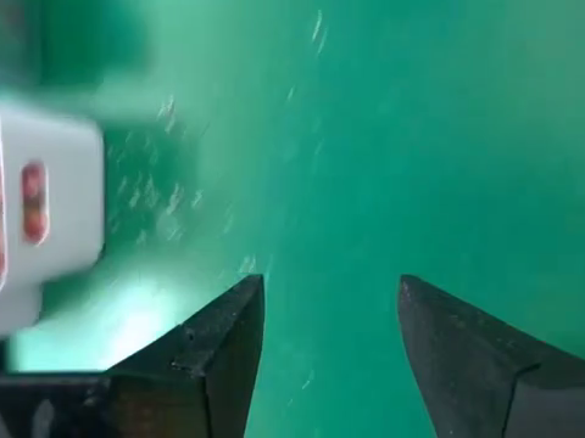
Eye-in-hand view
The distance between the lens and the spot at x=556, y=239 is 17.4 cm.
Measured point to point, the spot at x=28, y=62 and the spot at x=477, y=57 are 36.1 cm apart.
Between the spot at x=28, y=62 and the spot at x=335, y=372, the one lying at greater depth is the spot at x=28, y=62.
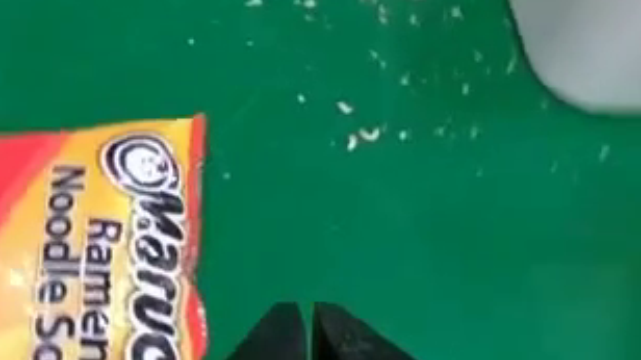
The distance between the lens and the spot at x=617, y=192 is 25.4 cm.
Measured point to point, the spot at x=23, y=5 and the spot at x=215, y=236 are 11.3 cm apart.
